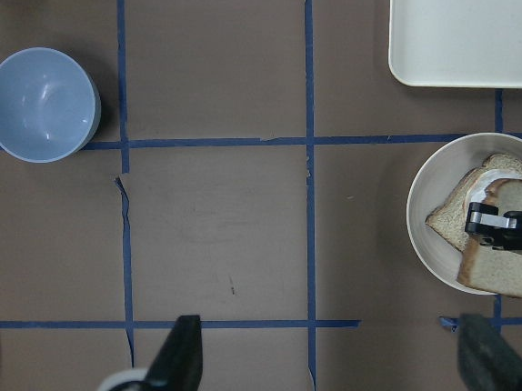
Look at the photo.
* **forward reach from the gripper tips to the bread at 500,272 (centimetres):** 30.9
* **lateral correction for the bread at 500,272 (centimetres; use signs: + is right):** 21.9
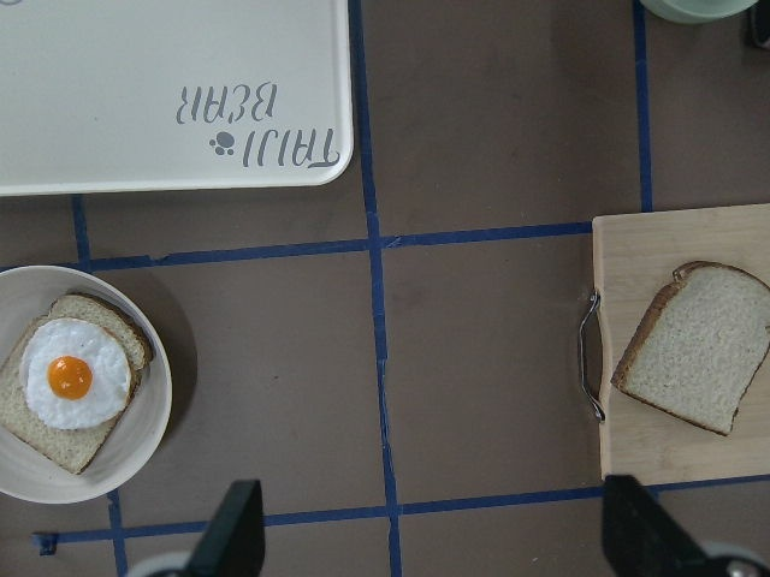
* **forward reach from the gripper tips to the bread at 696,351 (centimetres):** 30.5
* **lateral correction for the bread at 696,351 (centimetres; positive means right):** 24.4
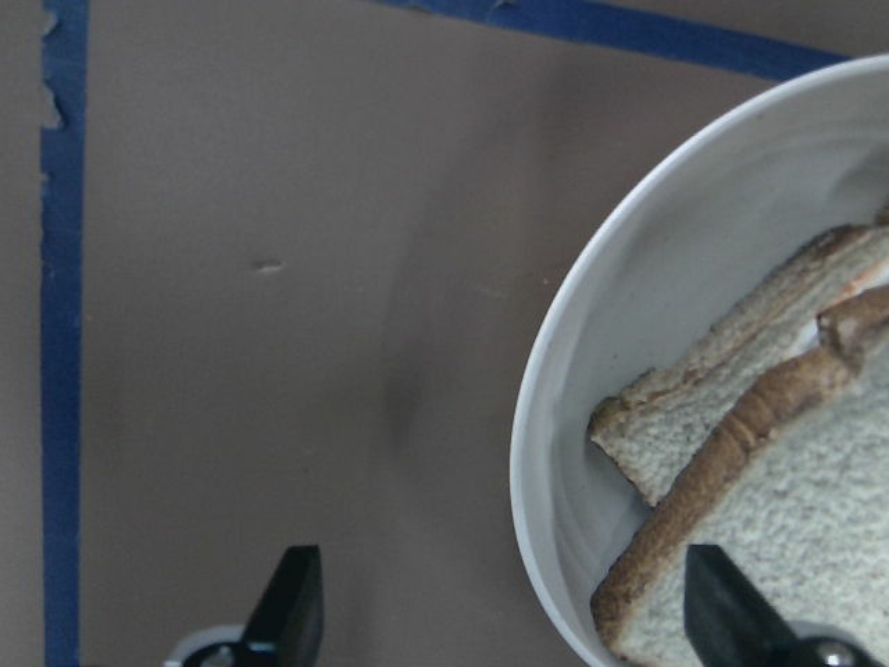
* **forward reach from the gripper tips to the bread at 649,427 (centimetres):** 2.1
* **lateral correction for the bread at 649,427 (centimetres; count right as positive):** 4.3
